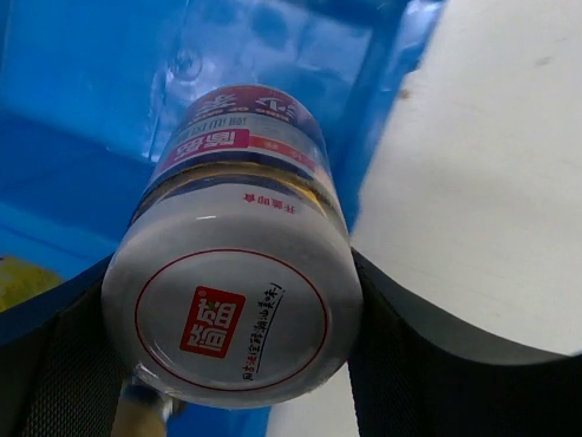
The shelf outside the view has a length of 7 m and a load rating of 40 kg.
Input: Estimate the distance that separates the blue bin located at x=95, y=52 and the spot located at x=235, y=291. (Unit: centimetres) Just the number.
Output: 21.8
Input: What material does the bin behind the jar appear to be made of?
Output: The bin appears to be made of plastic.
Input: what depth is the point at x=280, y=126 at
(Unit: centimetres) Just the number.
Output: 13.3
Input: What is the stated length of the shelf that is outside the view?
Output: The stated length of the shelf is 7 m.
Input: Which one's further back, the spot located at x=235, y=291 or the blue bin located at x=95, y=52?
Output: blue bin
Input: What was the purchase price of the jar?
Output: The photo cannot show that.
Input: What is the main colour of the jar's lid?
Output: The jar's lid is mainly white.
